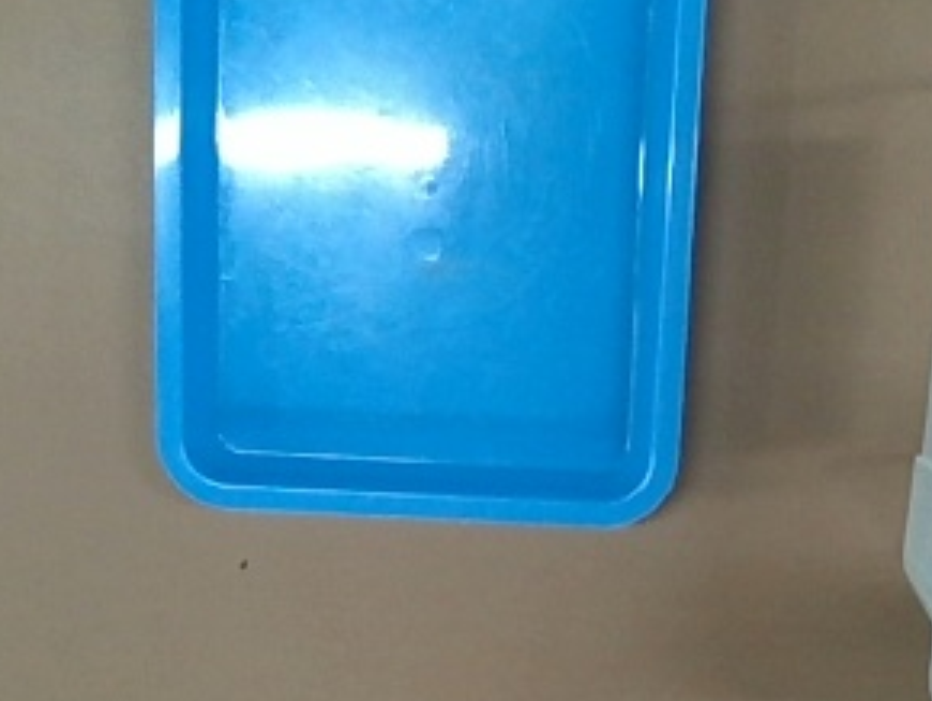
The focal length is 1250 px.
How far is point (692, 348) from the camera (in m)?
0.645
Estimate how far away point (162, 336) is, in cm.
62.7
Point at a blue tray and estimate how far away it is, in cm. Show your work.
Location: (432, 33)
Endpoints: (159, 161), (692, 179)
Size in the image = √((692 - 159)² + (179 - 161)²) = 533 px
Physical size ≈ 26.1 cm
Depth = focal length × physical size / size in the image = 1250 × 26.1 / 533 = 61.2 cm
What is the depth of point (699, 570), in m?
0.665
